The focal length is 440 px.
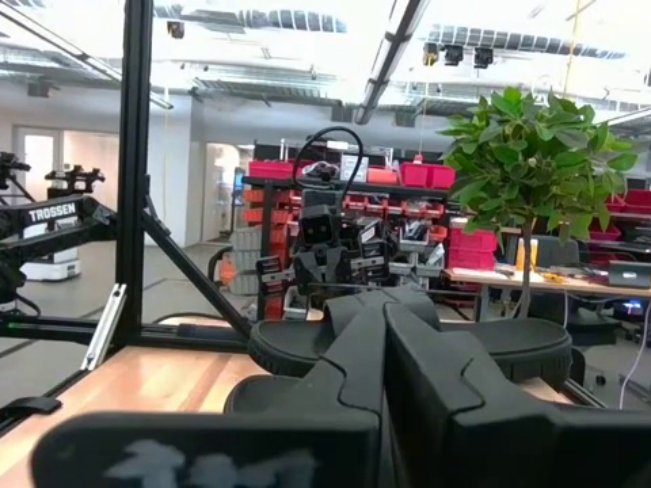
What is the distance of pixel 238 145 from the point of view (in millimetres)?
4474

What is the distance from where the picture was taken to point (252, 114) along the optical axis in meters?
4.447

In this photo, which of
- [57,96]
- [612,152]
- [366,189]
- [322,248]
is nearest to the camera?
[612,152]

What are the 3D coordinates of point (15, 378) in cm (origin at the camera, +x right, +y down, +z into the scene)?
(-150.1, 65.4, 213.0)

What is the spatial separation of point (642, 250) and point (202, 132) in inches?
153.13

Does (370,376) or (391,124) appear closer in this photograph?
(370,376)

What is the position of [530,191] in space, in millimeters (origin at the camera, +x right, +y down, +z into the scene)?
(238, -60, 496)

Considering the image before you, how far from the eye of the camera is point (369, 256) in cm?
63.0

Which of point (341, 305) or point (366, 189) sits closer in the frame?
point (341, 305)

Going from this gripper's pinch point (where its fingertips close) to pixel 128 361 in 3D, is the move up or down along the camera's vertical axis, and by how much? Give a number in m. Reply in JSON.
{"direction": "down", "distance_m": 0.165}

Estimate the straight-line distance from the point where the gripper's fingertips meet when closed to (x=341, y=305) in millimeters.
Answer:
220

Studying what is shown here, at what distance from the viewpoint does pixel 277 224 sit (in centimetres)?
238.2

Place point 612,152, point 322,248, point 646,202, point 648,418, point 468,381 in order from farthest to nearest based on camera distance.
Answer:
1. point 646,202
2. point 322,248
3. point 612,152
4. point 468,381
5. point 648,418

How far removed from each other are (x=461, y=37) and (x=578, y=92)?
1.278 meters

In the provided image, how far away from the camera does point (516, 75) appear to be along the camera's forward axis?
3765 millimetres

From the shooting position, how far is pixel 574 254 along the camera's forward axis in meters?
2.314

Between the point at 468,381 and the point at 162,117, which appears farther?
the point at 162,117

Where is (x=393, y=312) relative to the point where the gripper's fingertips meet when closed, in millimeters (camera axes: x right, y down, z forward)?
(2, -4, -12)

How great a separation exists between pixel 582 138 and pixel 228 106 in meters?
4.374

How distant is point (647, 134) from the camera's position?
13.231 feet

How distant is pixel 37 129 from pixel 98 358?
4390 millimetres

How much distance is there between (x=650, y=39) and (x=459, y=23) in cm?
152.6

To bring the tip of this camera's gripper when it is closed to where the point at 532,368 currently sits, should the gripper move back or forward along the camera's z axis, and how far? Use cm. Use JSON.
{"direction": "forward", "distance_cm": 19.4}

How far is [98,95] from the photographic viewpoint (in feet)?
13.587

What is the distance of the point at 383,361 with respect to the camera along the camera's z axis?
74 millimetres

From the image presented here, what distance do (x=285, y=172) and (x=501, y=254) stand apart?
132.5 centimetres

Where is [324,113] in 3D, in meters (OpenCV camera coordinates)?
(-0.004, -1.330, 4.440)
